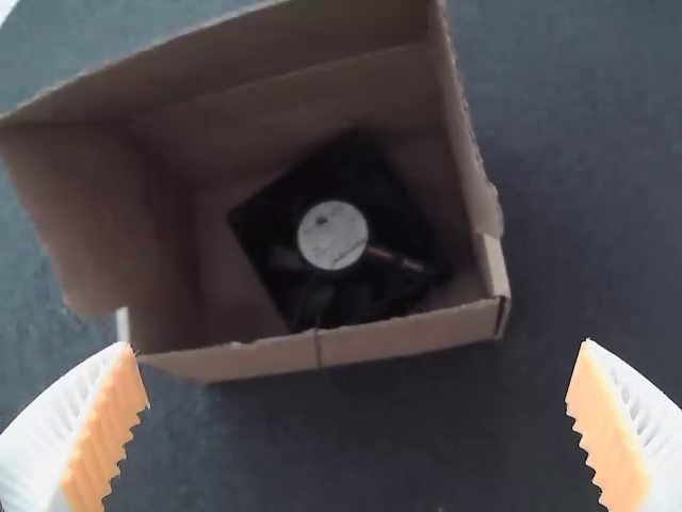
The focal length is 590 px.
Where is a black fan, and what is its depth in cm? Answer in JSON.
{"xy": [339, 245], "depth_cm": 30.2}
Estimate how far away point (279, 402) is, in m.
0.322
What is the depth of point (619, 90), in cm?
33.8
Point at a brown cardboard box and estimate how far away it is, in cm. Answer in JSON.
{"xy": [131, 157], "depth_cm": 29.0}
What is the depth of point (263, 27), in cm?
20.4
